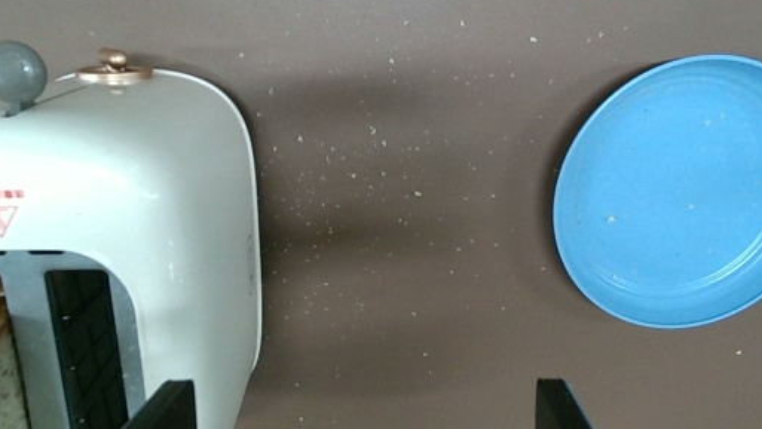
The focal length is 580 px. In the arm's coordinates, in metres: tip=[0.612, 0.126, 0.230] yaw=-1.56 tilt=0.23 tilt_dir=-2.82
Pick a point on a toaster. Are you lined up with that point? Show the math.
Toaster: at (100, 190)
Going straight down, the gripper lands at: (363, 162)
Error right in the picture ≈ -0.099 m
Error up in the picture ≈ 0.040 m, ignoring height (the point only appears below the landing spot because of the viewpoint)
Picture right, in the arm's axes = (cos(yaw), sin(yaw)) = (cos(-1.56), sin(-1.56)) = (0.011, -1.000)
Picture up, in the arm's axes = (-sin(yaw), cos(yaw)) = (1.000, 0.011)
Move = error right × picture right + error up × picture up = -0.099 × (0.011, -1.000) + 0.040 × (1.000, 0.011) = (0.039, 0.099) m
Target = tip + move = (0.612, 0.126) + (0.039, 0.099) = (0.651, 0.225) m
Distance to move = √(0.039² + 0.099²) = 0.106 m
Lined up (within 0.02 m)? 0.106 ≥ 0.02, so no
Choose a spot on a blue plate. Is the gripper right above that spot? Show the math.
Blue plate: at (694, 190)
Going straight down, the gripper lands at: (363, 162)
Error right in the picture ≈ 0.234 m
Error up in the picture ≈ -0.030 m
Picture right, in the arm's axes = (cos(yaw), sin(yaw)) = (cos(-1.56), sin(-1.56)) = (0.011, -1.000)
Picture up, in the arm's axes = (-sin(yaw), cos(yaw)) = (1.000, 0.011)
Move = error right × picture right + error up × picture up = 0.234 × (0.011, -1.000) + (-0.030) × (1.000, 0.011) = (-0.027, -0.234) m
Target = tip + move = (0.612, 0.126) + (-0.027, -0.234) = (0.585, -0.108) m
Distance to move = √((-0.027)² + (-0.234)²) = 0.236 m
Lined up (within 0.02 m)? 0.236 ≥ 0.02, so no
